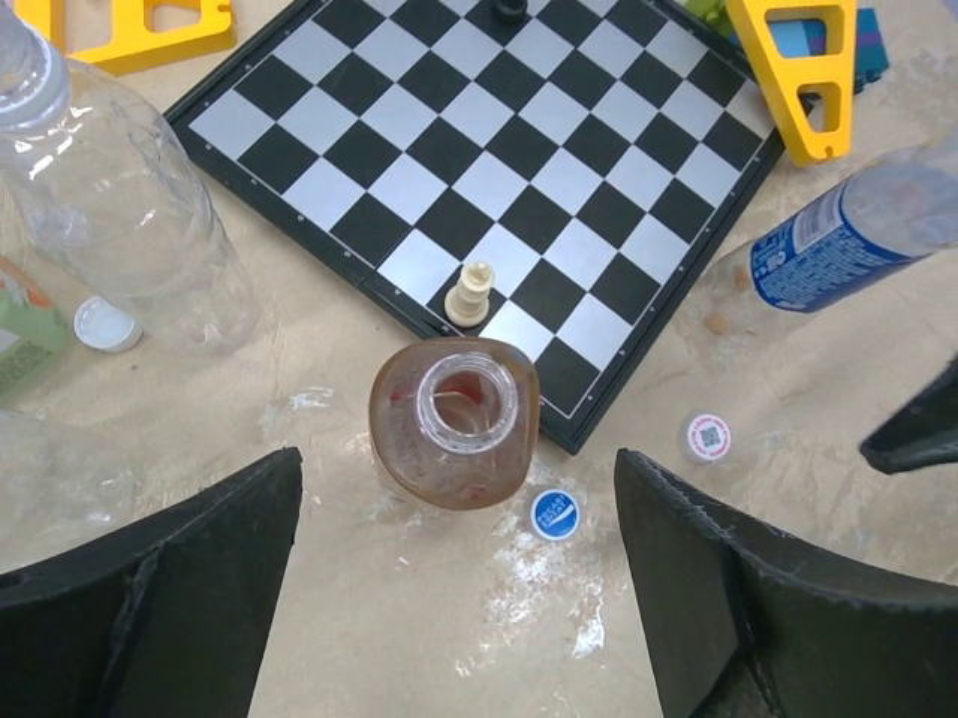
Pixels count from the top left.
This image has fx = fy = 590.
The fingertips lie closer to one of the bottle at <111, 198> and the white cap at <108, 329>: the bottle.
To center on the chessboard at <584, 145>, the arm must translate right.
Horizontally, the blue cap at <554, 515> is offset from the gripper to the right.
In the pointing direction, the distance still to close between the jaws and the blue cap at <554, 515> is 0.075 m.
The chessboard lies ahead of the gripper tips, along the gripper axis, by 0.279 m.
